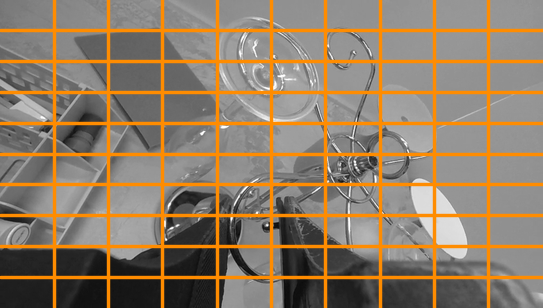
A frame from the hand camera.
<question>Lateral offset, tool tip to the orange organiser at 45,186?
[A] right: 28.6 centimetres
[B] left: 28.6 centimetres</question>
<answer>[B] left: 28.6 centimetres</answer>
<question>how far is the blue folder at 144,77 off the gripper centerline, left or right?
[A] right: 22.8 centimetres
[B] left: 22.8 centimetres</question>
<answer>[B] left: 22.8 centimetres</answer>
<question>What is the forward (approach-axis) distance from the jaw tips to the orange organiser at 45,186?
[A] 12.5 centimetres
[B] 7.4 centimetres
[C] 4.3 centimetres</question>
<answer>[A] 12.5 centimetres</answer>
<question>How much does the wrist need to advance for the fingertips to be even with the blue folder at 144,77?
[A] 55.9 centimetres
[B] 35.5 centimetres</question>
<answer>[B] 35.5 centimetres</answer>
